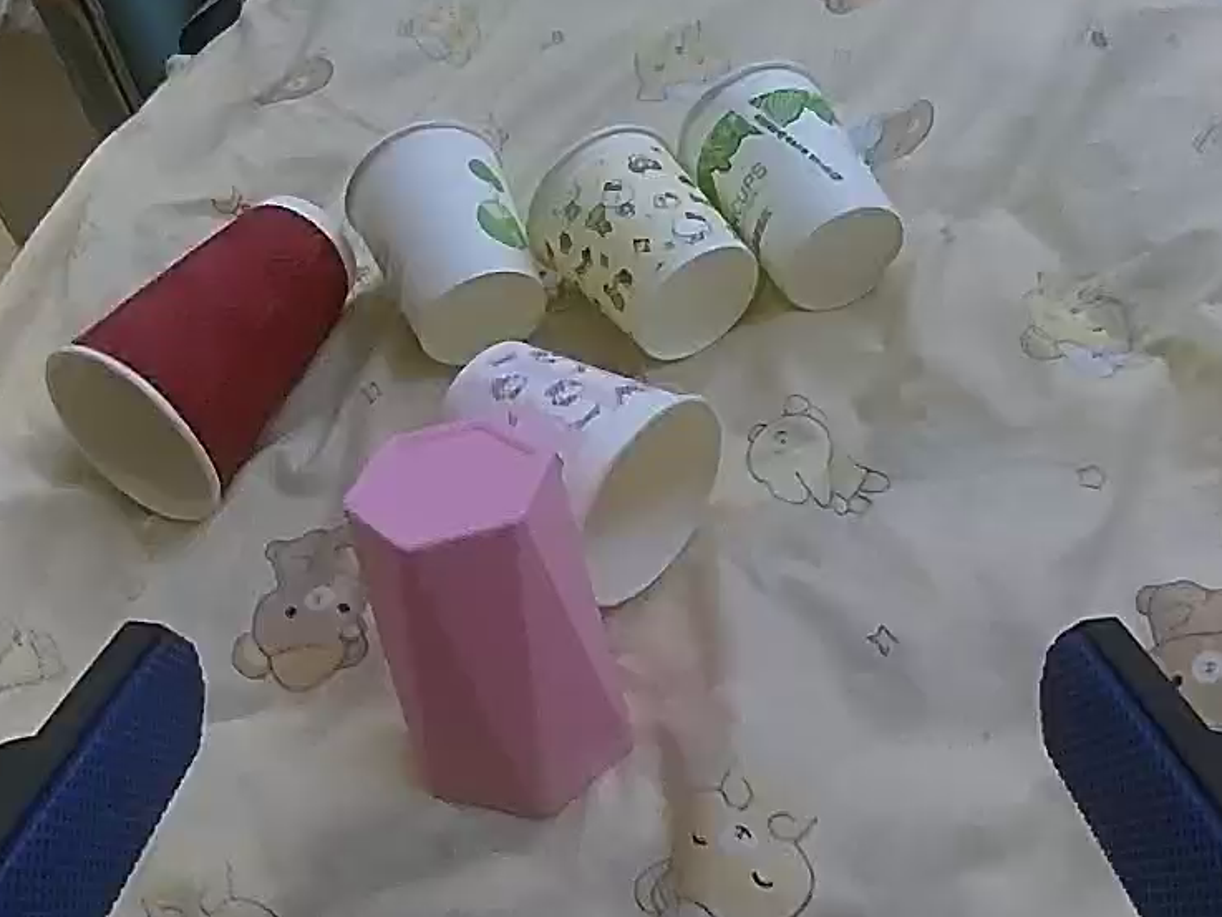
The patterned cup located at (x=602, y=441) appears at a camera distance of 28.9 cm.
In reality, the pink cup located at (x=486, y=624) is 5.5 cm wide.
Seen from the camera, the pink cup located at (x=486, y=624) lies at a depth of 23.2 cm.
